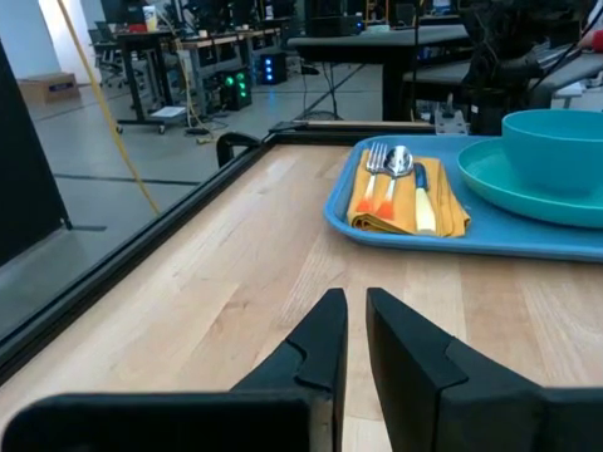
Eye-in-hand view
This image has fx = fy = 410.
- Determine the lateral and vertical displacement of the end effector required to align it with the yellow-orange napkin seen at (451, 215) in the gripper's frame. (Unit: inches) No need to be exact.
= right: 5 and down: 3
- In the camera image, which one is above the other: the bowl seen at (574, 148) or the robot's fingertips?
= the bowl seen at (574, 148)
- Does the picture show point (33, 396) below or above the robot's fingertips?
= below
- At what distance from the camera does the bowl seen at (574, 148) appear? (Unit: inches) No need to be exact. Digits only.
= 16
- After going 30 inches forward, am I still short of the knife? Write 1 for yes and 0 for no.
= 0
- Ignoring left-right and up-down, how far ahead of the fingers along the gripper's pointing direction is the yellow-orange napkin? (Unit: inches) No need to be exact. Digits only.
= 12
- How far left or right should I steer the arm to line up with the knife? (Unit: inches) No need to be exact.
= right: 4
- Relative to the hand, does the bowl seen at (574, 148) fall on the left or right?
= right
